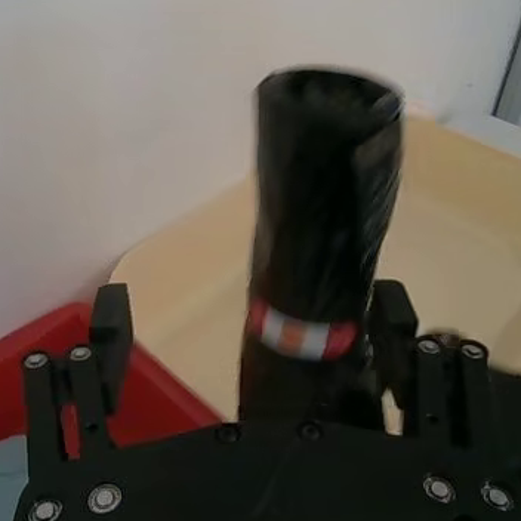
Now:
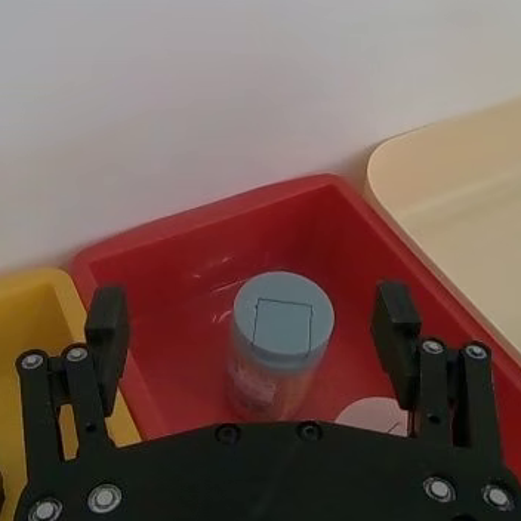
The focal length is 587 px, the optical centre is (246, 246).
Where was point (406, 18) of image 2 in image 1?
[88, 148]
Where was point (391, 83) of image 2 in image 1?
[103, 205]
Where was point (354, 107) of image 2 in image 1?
[72, 237]
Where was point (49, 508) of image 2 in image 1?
on the gripper
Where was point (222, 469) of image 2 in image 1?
on the gripper
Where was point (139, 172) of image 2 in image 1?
out of view
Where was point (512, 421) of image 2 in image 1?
hidden
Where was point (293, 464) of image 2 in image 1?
on the gripper
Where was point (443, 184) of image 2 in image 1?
[207, 270]
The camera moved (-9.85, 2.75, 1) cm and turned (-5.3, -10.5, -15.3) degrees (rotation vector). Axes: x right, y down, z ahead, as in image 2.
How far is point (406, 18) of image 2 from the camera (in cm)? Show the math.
Same point in image 1: (88, 148)
Lens distortion: small
Without the rotation = (88, 148) rotated by (5.3, 10.5, 15.3) degrees = (234, 71)
Disparity in x = 234 - 406 = -172 px
Pixels from centre = 234 - 246 = -12 px
Depth = (focal length * move right - pixels from centre * move ahead) / disparity = (587 * (-9.85) - (-12) * 1) / (-172) = (-5781.95 - (-12)) / (-172) = -5769.95 / (-172) = 33.5 cm
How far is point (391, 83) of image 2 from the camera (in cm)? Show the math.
Same point in image 1: (103, 205)
Lens distortion: small
Without the rotation = (103, 205) rotated by (5.3, 10.5, 15.3) degrees = (234, 130)
Disparity in x = 234 - 391 = -157 px
Pixels from centre = 234 - 246 = -12 px
Depth = (focal length * move right - pixels from centre * move ahead) / disparity = (587 * (-9.85) - (-12) * 1) / (-157) = (-5781.95 - (-12)) / (-157) = -5769.95 / (-157) = 36.8 cm
